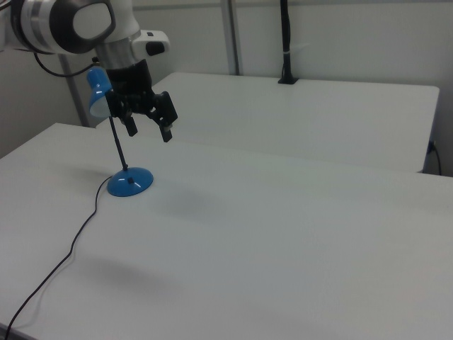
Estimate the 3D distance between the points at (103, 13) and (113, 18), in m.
0.028
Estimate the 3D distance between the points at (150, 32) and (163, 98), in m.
0.119
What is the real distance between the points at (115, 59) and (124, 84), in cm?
5.2
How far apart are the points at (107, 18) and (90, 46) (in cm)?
5.2
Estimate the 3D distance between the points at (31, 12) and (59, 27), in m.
0.059
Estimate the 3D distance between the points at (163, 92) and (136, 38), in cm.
10.8
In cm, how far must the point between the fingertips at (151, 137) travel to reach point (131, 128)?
4.8
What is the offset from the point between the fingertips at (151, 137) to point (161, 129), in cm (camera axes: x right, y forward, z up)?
2.9, -4.7, 1.0
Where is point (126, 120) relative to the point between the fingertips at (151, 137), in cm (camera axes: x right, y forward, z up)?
-5.0, -0.5, 3.5
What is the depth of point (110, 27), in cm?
69.0
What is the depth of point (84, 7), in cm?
63.9
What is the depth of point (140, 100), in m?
0.819
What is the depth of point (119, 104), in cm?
88.1
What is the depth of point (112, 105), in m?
0.868
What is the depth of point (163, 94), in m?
0.801
